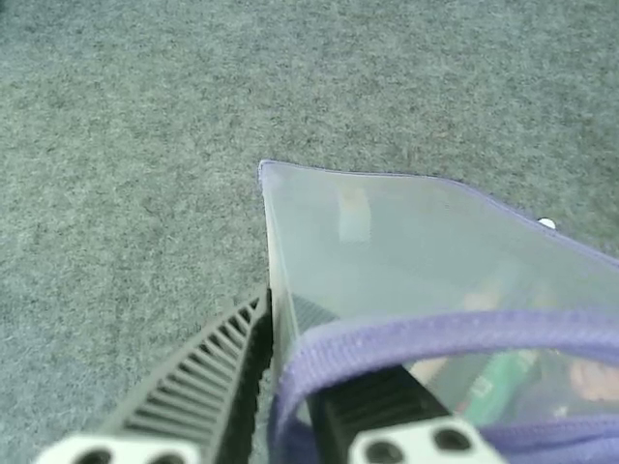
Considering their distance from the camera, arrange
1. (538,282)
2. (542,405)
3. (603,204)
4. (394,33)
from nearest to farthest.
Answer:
(542,405), (538,282), (603,204), (394,33)

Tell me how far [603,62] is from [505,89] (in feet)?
0.290

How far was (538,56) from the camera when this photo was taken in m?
0.340

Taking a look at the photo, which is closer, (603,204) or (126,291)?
(126,291)

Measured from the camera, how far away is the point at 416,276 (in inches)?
10.03

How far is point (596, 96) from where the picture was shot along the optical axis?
0.329m

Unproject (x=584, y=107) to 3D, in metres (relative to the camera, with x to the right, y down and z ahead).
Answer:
(0.205, -0.092, 0.325)

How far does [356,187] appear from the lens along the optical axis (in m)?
0.285

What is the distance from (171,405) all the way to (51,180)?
0.835 feet

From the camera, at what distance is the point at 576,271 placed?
0.265 meters

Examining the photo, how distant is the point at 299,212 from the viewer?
0.886 feet

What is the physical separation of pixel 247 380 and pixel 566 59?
1.196 feet

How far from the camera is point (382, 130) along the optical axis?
31.1 cm

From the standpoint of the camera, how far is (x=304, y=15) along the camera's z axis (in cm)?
34.5

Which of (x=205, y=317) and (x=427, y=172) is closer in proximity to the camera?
(x=205, y=317)

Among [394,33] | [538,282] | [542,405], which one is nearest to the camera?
[542,405]

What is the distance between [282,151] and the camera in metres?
0.302

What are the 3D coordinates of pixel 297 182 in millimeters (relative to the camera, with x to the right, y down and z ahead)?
(-7, -33, 288)

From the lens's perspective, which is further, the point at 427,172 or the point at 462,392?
the point at 427,172

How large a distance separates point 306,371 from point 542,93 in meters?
0.322

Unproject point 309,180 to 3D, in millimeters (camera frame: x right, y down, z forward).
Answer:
(1, -34, 290)

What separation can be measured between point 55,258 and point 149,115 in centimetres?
11.4

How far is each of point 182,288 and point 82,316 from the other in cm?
5.8
